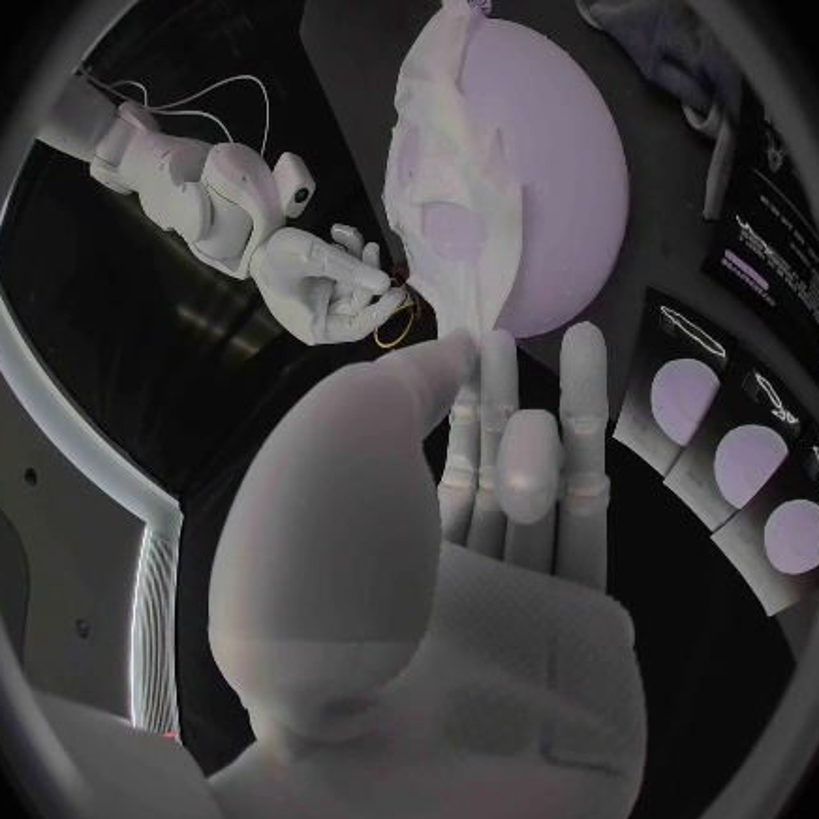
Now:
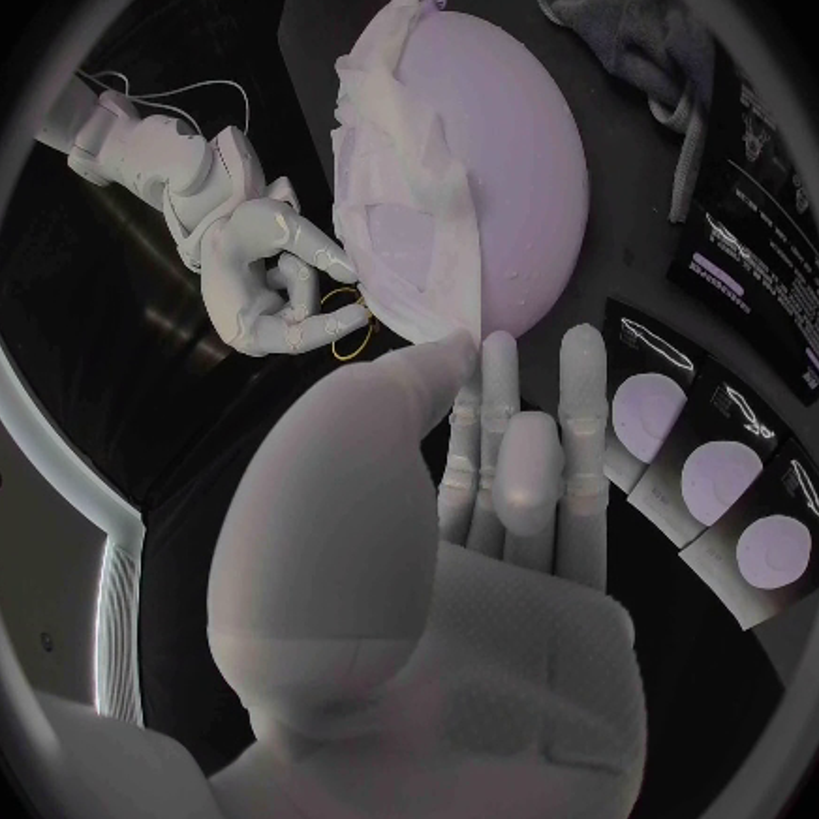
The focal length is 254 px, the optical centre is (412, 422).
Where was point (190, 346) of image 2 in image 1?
[224, 341]
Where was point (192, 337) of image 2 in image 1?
[226, 333]
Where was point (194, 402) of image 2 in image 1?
[229, 395]
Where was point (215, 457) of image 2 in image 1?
[250, 447]
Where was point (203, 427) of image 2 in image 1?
[238, 419]
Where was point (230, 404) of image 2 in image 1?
[264, 396]
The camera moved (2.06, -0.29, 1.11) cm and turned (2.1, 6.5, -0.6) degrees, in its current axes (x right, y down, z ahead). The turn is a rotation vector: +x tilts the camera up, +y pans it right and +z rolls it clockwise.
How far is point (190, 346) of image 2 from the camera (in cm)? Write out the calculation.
Match in image 1: (224, 341)
Lens distortion: too large to triangulate
Depth by eye ≈ 89.2 cm
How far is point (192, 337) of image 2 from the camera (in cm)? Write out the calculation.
Match in image 1: (226, 333)
Lens distortion: too large to triangulate
Depth by eye ≈ 87.7 cm
